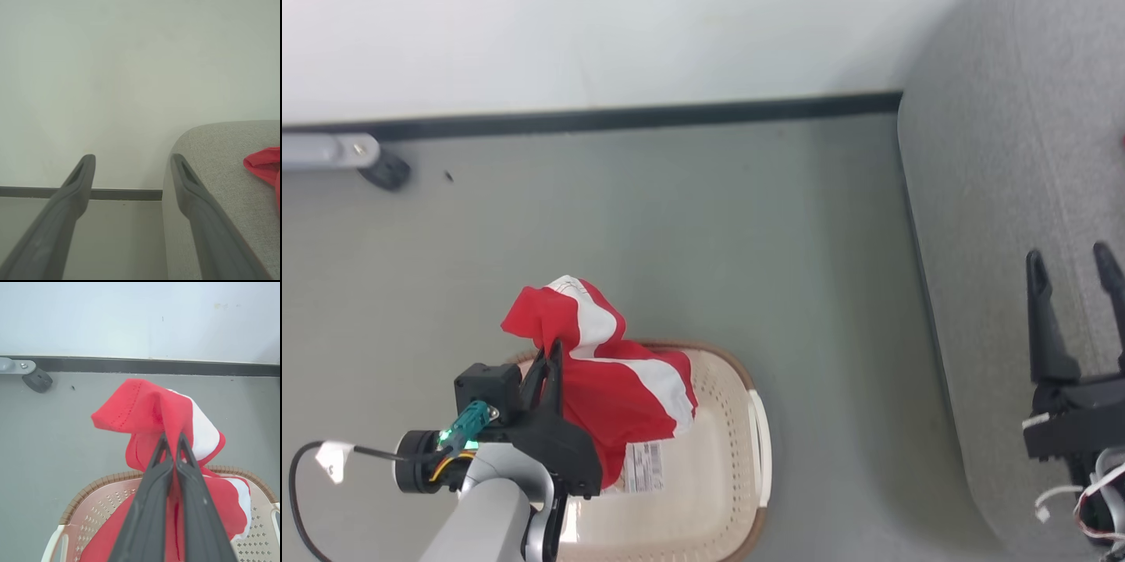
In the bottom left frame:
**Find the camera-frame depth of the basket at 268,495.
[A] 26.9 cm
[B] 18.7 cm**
[A] 26.9 cm

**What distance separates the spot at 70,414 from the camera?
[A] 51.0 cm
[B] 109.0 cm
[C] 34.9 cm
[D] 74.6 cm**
[A] 51.0 cm

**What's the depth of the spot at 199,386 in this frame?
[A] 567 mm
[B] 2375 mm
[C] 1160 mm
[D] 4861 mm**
[A] 567 mm

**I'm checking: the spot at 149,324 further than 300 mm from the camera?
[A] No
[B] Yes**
[B] Yes

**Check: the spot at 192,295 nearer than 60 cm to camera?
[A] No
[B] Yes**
[B] Yes

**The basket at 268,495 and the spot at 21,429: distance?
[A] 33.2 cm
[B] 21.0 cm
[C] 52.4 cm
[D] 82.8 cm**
[C] 52.4 cm

